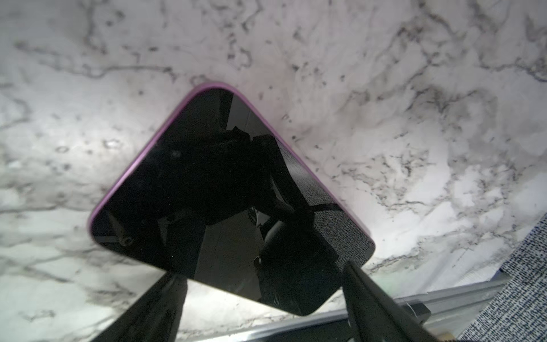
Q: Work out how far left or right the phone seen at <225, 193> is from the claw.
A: 0.6 in left, roughly.
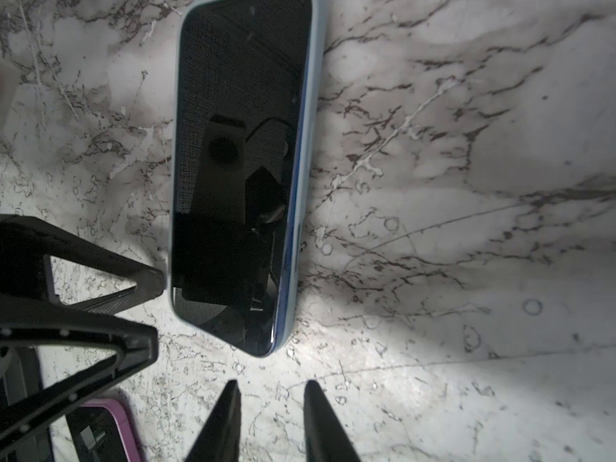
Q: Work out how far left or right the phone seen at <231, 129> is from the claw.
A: 0.7 in left, roughly.
